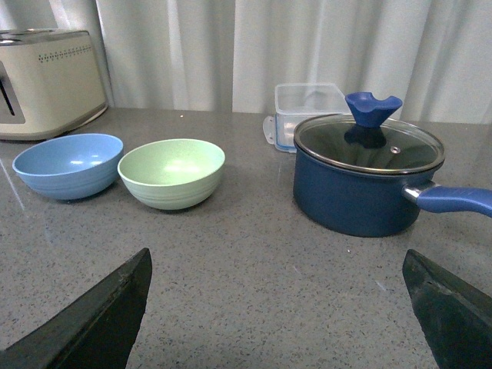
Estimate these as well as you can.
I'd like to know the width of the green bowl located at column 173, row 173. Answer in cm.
12.3cm.

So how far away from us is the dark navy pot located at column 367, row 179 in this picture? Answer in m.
0.302m.

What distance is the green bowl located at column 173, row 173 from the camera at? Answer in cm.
44.3cm.

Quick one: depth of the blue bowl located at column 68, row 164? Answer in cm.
45.5cm.

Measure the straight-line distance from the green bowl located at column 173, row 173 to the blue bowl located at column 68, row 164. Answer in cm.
16.2cm.

